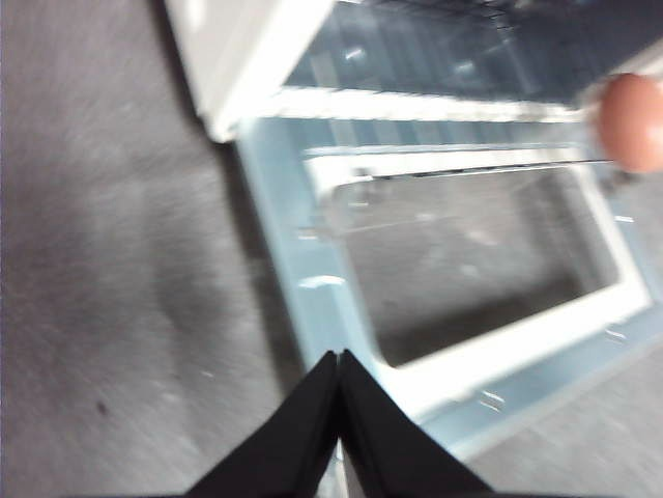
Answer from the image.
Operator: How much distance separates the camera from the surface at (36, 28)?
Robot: Looks like 220 mm.
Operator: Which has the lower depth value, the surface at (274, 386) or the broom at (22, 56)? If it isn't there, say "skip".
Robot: skip
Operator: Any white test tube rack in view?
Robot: nope
